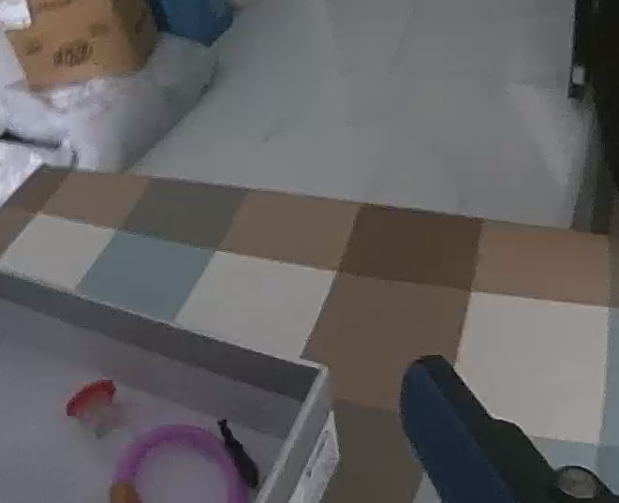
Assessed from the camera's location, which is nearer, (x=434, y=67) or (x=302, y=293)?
(x=302, y=293)

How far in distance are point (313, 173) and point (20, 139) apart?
0.614m

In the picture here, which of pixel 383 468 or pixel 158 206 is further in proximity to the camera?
pixel 158 206

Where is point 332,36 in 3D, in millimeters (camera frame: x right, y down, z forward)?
(69, -496, 1293)

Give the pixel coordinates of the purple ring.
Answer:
(179, 495)

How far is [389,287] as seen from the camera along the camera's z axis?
258 mm

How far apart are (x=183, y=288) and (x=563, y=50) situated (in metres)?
1.138

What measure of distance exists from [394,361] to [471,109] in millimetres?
892

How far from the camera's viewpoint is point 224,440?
0.200 meters

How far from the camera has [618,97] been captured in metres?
0.405

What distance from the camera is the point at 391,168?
0.954 metres

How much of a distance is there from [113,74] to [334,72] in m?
0.460

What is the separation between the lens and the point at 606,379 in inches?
8.08

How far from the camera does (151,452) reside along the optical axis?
207 mm

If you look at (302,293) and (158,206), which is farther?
(158,206)

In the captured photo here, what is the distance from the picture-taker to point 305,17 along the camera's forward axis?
138.6cm

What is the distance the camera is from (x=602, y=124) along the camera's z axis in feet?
1.558

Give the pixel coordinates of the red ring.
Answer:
(95,401)

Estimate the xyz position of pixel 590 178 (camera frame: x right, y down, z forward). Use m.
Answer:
(0.458, -0.103, 0.848)
